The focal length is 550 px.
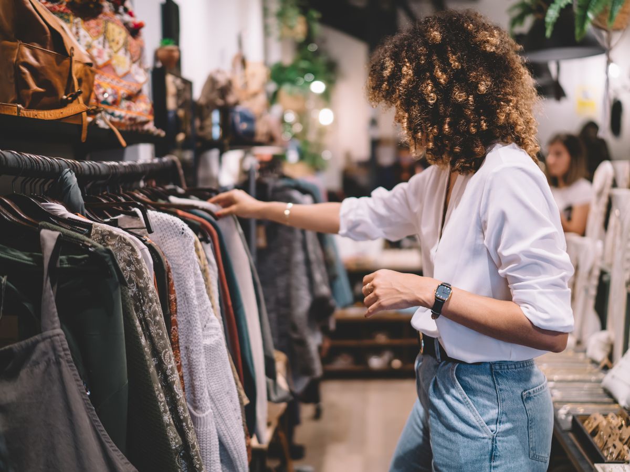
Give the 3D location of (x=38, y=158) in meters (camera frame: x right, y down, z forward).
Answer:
(-0.58, -0.16, 1.16)

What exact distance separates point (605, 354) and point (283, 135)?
361 centimetres

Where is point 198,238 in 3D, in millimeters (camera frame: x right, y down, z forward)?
(-307, 6, 1449)

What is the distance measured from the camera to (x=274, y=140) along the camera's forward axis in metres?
3.66

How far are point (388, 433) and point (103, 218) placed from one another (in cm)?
281

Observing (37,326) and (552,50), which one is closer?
(37,326)

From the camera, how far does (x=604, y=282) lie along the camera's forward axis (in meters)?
2.56

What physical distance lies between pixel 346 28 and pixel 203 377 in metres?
7.71

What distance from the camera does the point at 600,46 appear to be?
2.37 metres

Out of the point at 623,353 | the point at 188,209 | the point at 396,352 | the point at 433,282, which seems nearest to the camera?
the point at 433,282

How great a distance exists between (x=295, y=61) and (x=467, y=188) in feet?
16.9

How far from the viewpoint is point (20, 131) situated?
136 cm

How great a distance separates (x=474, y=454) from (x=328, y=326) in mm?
1792

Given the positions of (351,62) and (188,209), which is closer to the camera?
(188,209)

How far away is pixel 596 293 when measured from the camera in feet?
8.12

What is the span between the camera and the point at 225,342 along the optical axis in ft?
4.83

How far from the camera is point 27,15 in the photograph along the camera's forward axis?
3.86 ft

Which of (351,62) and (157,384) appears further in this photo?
(351,62)

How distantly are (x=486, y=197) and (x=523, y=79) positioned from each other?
0.33 metres

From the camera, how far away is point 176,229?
1.33 m

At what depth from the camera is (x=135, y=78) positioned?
174 centimetres

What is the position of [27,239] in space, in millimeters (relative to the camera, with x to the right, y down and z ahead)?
(-555, 7, 1062)

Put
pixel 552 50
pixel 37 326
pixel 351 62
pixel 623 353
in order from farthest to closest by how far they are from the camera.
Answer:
pixel 351 62 → pixel 552 50 → pixel 623 353 → pixel 37 326
